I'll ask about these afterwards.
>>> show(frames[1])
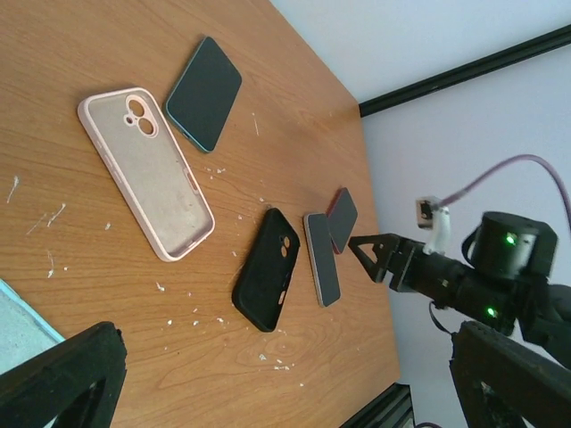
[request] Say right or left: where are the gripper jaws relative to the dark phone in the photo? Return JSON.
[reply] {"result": "right"}
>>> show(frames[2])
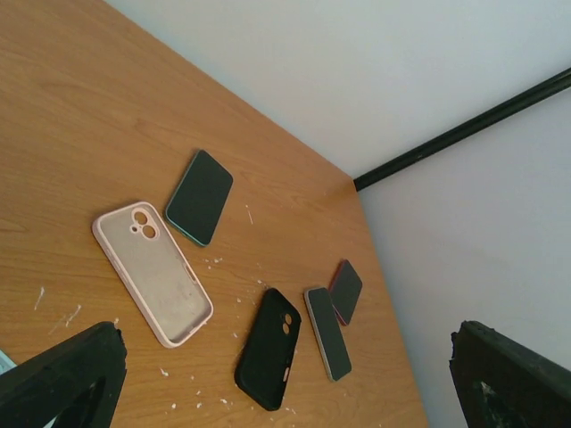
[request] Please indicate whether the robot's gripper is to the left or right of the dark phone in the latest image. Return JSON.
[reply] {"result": "right"}
